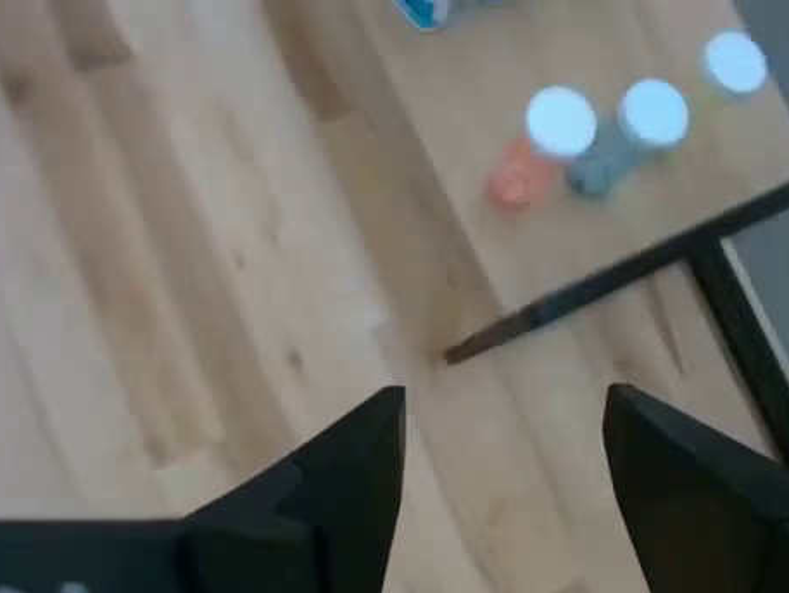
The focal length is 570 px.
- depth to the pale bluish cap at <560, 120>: 20.3 centimeters
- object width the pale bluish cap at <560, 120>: 2.6 centimeters
